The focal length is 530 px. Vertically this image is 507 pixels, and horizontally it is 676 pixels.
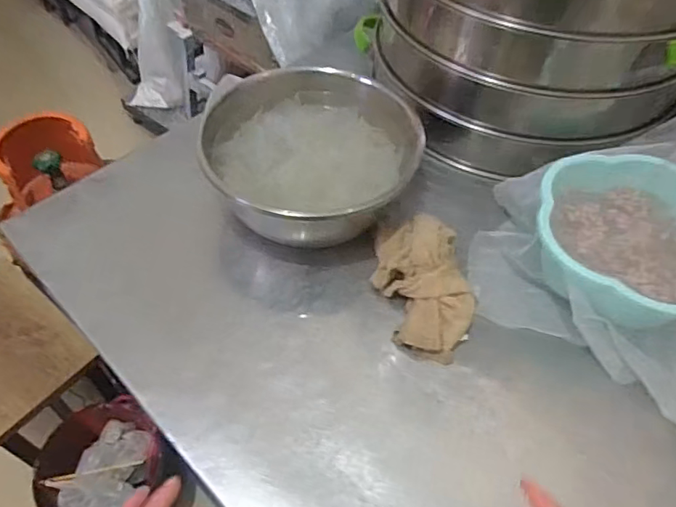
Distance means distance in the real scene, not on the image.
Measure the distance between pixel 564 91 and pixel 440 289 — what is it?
398mm

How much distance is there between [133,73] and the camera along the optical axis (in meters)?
2.130

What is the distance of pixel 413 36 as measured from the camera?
3.011 feet

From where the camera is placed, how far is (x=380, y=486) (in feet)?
1.977

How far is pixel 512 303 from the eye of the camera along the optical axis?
2.600 feet

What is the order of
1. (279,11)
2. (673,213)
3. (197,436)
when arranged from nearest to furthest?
(197,436)
(673,213)
(279,11)

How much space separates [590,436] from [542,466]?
0.244ft

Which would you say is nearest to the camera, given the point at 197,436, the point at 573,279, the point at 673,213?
the point at 197,436

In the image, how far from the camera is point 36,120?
1027 millimetres

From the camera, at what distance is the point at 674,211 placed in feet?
2.624

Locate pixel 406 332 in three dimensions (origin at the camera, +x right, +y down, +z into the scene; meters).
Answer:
(0.089, 0.104, 0.703)

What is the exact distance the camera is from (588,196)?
32.25 inches

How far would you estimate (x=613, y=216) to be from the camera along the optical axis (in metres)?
0.808

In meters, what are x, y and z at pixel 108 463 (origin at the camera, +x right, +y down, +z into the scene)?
(-0.477, 0.436, 1.074)

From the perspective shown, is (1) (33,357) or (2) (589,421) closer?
(2) (589,421)

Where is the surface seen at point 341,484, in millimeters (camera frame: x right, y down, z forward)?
(4, 263, 603)

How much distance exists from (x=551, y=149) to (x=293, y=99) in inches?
17.38

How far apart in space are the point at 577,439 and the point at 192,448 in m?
0.454

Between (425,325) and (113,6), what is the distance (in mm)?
1762

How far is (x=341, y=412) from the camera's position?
65.3 cm

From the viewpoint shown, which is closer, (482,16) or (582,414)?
(582,414)

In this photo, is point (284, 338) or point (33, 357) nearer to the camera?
point (284, 338)
